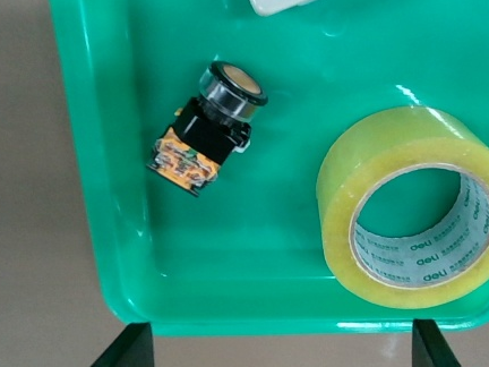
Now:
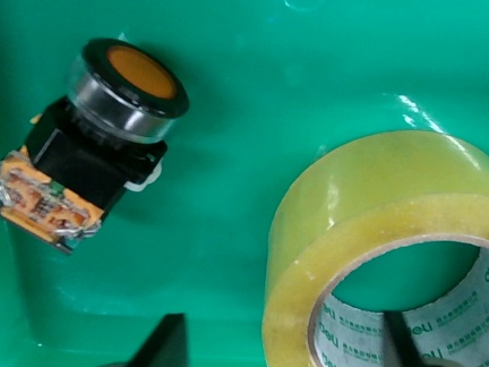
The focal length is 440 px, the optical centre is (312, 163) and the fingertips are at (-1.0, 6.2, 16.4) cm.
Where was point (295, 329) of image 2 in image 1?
[342, 232]
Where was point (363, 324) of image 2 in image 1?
[384, 244]
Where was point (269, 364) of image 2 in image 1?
[327, 258]
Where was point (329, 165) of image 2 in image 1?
[355, 131]
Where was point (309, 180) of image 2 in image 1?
[342, 142]
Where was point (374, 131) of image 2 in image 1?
[382, 109]
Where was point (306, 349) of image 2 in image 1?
[349, 246]
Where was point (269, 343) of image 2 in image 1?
[326, 243]
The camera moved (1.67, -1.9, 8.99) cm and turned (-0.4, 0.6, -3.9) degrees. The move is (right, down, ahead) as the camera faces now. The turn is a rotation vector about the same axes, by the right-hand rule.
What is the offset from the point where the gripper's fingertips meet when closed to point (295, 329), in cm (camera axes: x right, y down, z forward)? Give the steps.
In image 1: (342, 232)
Lens distortion: small
Corrected for the turn = (342, 232) rotated by (0.4, -0.6, 3.9) degrees = (333, 231)
Shift in y = 231 − 329 = -98 px
Pixels from centre = 231 − 163 = 68 px
Depth = (focal length × move down − pixels from centre × move ahead) / shift = (440 × (-1.9) − 68 × 8.99) / (-98) = (-836 − 611.32) / (-98) = -1447.32 / (-98) = 14.8 cm
Right of the camera = (x − centre x) × depth / focal length = (295 − 312) × 14.8 / 440 = -0.6 cm
Down from the camera = (y − centre y) × depth / focal length = (329 − 163) × 14.8 / 440 = 5.6 cm
From the fingertips = (right, down, depth) − fingertips = (-0.6, 5.6, 14.8) − (-1.0, 6.2, 16.4) = (0.4, -0.6, -1.6) cm
Would the fingertips close on that exact spot? yes
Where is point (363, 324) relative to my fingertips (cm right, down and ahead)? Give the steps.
In image 1: (384, 244)
Lens distortion: small
Corrected for the turn = (384, 244) rotated by (0.4, -0.6, 3.9) degrees = (374, 245)
Shift in y = 245 − 324 = -79 px
Pixels from centre = 245 − 163 = 82 px
Depth = (focal length × move down − pixels from centre × move ahead) / shift = (440 × (-1.9) − 82 × 8.99) / (-79) = (-836 − 737.18) / (-79) = -1573.18 / (-79) = 19.9 cm
Right of the camera = (x − centre x) × depth / focal length = (363 − 312) × 19.9 / 440 = 2.3 cm
Down from the camera = (y − centre y) × depth / focal length = (324 − 163) × 19.9 / 440 = 7.3 cm
From the fingertips = (right, down, depth) − fingertips = (2.3, 7.3, 19.9) − (-1.0, 6.2, 16.4) = (3.3, 1.1, 3.5) cm
Would the fingertips close on that exact spot? no
